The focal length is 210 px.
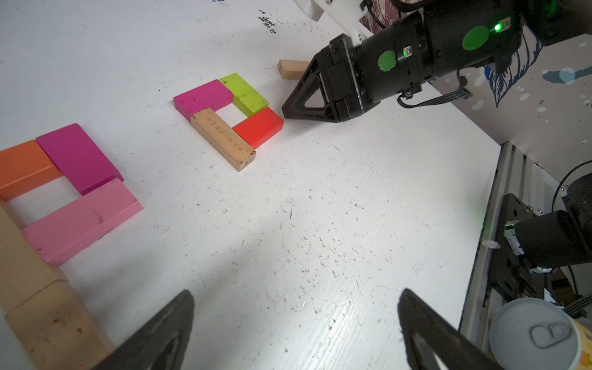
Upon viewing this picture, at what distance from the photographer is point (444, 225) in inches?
11.49

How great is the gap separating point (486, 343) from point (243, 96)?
38.2cm

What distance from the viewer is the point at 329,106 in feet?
0.708

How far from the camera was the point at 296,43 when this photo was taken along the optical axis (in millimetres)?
388

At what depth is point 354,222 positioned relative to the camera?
0.245 m

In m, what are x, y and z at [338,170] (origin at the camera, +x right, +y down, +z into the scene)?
(0.058, -0.012, 0.274)

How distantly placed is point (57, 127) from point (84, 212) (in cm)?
9.6

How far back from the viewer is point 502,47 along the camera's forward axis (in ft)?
0.504

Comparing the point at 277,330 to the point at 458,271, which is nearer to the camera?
the point at 277,330

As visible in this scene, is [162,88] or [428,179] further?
[428,179]

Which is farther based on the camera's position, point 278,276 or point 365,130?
point 365,130

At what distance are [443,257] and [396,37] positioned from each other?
246 millimetres

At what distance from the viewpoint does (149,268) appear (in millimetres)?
162

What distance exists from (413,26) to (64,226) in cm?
30.0

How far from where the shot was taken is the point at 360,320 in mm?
195

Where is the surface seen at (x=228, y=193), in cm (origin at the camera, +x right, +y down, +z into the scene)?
(-6.7, 1.2, 21.1)

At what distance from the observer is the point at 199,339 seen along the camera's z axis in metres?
0.152

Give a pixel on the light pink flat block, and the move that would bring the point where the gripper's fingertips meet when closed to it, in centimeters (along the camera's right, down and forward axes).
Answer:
(83, 220), offset (-15.3, -2.3, 5.5)
